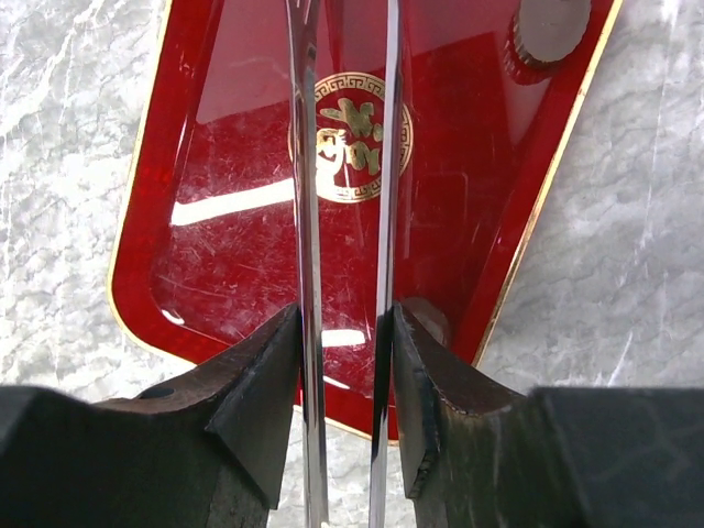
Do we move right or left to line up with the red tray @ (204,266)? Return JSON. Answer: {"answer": "left"}
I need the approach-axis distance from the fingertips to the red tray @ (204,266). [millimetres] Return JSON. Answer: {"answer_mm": 50}
